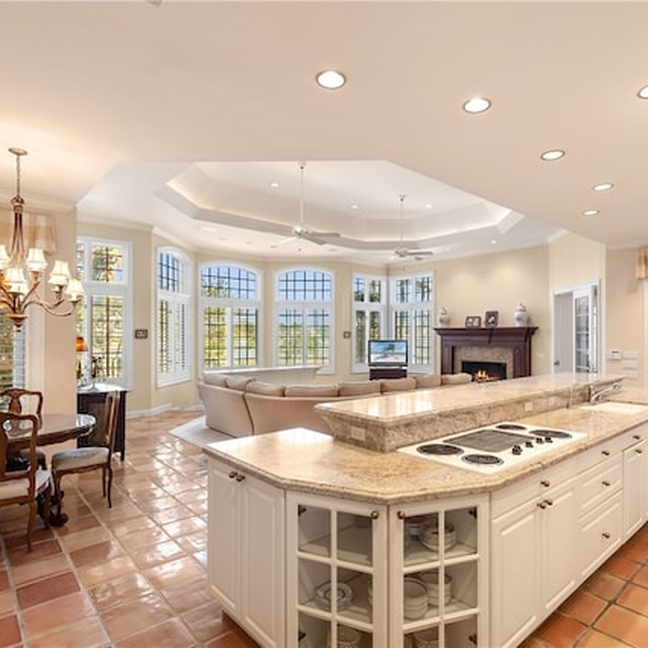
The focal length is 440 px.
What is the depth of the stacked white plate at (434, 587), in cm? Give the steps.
Endpoints: (436, 571), (436, 607)
Physical size ≈ 15.1 cm
Apparent size = 607 - 571 = 36 px
Distance = focal length × physical size / apparent size = 440 × 15.1 / 36 = 184.6 cm
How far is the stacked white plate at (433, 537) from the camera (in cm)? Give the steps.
Endpoints: (419, 537), (456, 537)
Physical size ≈ 15.4 cm
Apparent size = 456 - 419 = 37 px
Distance = focal length × physical size / apparent size = 440 × 15.4 / 37 = 183.1 cm
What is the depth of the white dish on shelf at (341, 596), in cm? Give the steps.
Endpoints: (315, 596), (352, 596)
Physical size ≈ 15.9 cm
Apparent size = 352 - 315 = 37 px
Distance = focal length × physical size / apparent size = 440 × 15.9 / 37 = 189.1 cm
